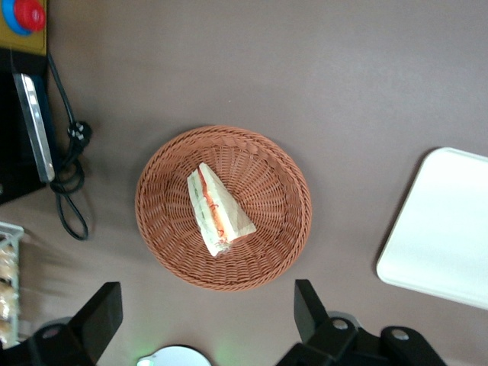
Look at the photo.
breadth of the basket = 11.4 in
distance from camera to the basket = 21.3 in
shallower of the tray and the sandwich = the sandwich
breadth of the sandwich = 2.8 in
estimated 3D distance, the brown table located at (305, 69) to the tray located at (446, 229) = 14.9 in
camera depth of the brown table = 18.3 in
